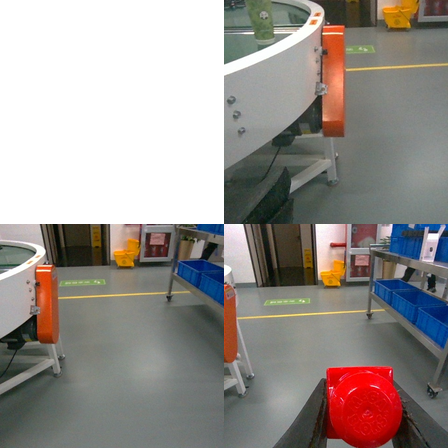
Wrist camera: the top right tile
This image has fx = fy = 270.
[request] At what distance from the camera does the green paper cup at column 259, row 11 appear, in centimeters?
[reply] The depth of the green paper cup at column 259, row 11 is 90.1 cm.
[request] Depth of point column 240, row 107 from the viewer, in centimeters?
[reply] The range from the camera to point column 240, row 107 is 70.0 cm.
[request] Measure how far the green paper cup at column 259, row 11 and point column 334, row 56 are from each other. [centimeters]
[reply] The distance from the green paper cup at column 259, row 11 to point column 334, row 56 is 29.2 cm.
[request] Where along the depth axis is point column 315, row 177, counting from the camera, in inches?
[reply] The camera is separated from point column 315, row 177 by 59.2 in.
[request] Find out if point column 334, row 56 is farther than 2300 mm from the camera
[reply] no
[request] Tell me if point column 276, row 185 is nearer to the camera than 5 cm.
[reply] no
